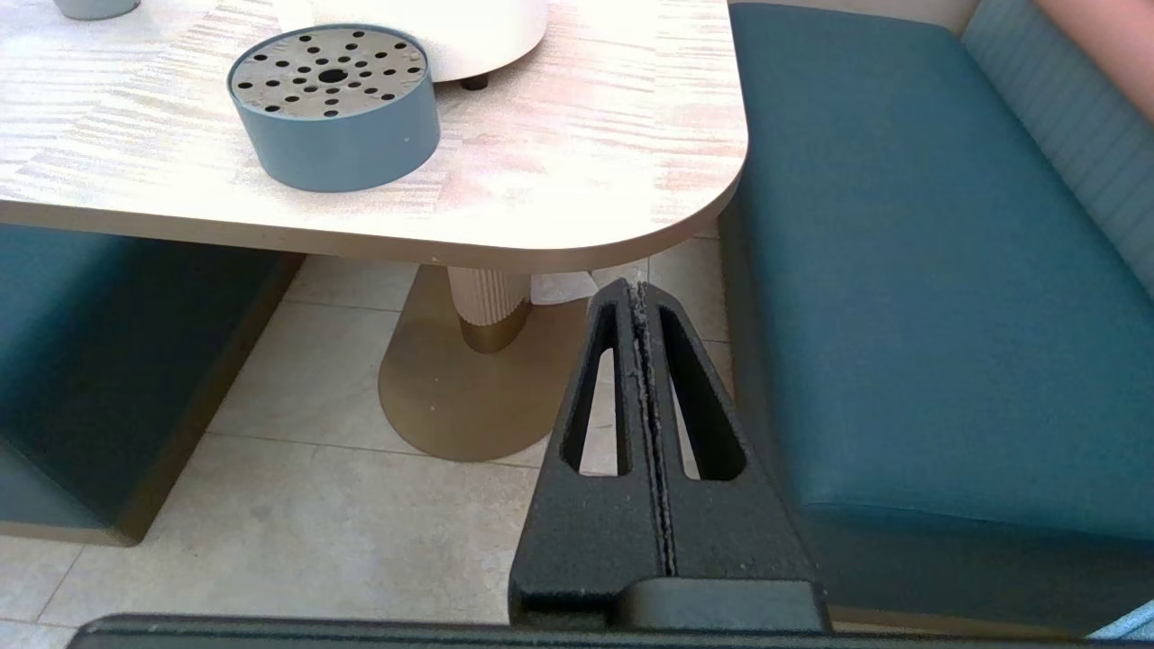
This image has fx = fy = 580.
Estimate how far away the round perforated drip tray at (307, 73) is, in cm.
36.1
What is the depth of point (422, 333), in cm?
121.7
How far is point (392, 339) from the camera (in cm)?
120.4
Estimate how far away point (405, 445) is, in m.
1.038
